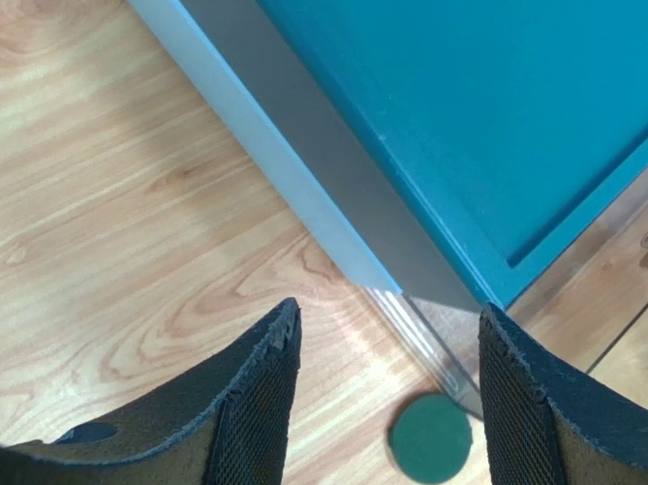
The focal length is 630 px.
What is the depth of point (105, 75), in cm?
31.3
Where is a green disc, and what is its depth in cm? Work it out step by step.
Pixel: (432, 435)
Edges: (401, 469), (461, 409)
Apparent span = sqrt((461 - 401)^2 + (469 - 409)^2) = 85 px
Actual span ≈ 5.0 cm
Depth = focal length * actual span / apparent span = 630 * 5.0 / 85 = 37.1 cm
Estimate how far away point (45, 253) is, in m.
0.304
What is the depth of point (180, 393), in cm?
9.1
